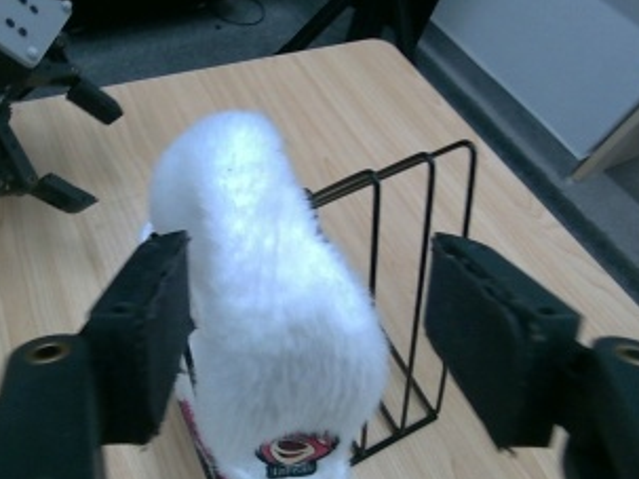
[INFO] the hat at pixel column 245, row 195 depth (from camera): 14 cm
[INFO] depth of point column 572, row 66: 132 cm
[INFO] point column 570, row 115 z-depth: 137 cm
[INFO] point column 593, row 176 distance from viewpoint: 147 cm
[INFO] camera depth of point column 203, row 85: 47 cm
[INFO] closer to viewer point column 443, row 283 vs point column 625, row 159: Point column 443, row 283
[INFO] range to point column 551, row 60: 136 cm
